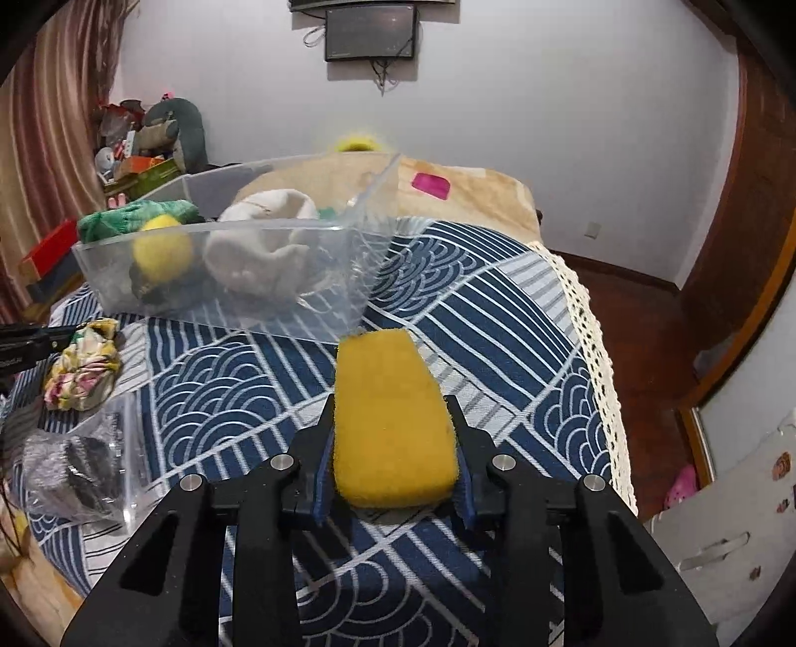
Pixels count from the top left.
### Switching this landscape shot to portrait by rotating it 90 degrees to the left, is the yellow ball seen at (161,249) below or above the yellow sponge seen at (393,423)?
below

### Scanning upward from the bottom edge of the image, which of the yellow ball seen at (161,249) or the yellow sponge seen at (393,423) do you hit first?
the yellow sponge

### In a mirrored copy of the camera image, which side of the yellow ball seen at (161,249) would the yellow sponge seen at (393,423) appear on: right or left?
left

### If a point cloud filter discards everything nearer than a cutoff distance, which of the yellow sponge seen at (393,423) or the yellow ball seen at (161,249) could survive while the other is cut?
the yellow ball

